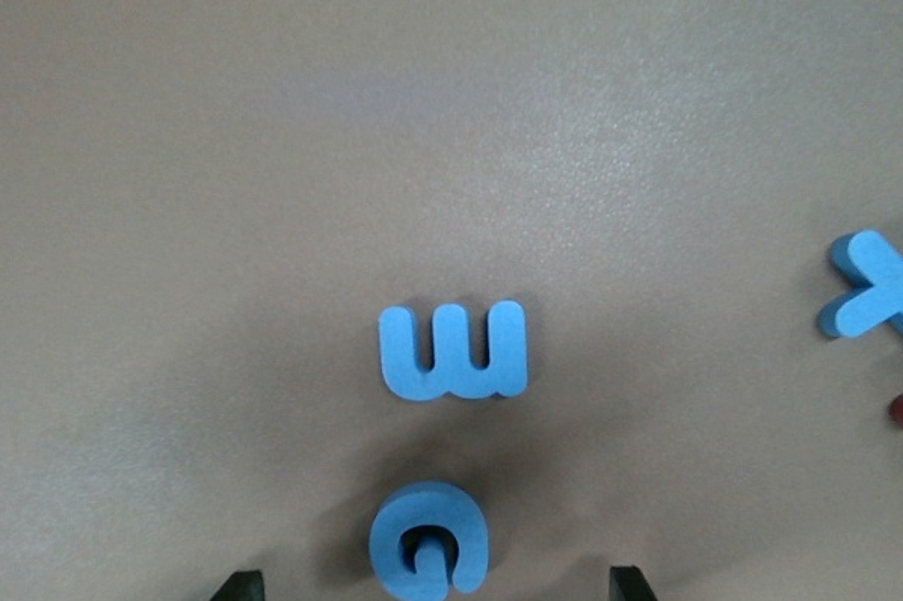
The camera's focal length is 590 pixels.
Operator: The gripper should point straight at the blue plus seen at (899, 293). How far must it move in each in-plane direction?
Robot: right by 11.2 cm; up by 7.9 cm
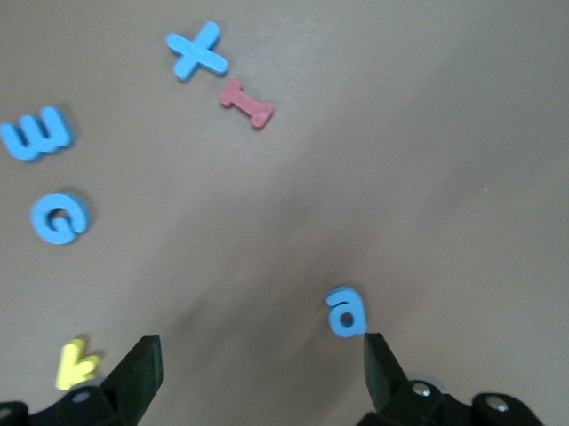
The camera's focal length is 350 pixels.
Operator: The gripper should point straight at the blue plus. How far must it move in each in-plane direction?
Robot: left by 4.3 cm; up by 15.0 cm
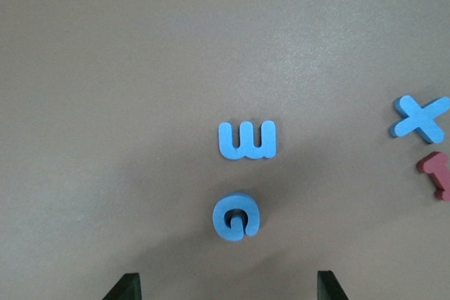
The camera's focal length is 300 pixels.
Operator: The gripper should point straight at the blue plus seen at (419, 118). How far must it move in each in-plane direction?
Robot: right by 11.7 cm; up by 8.7 cm
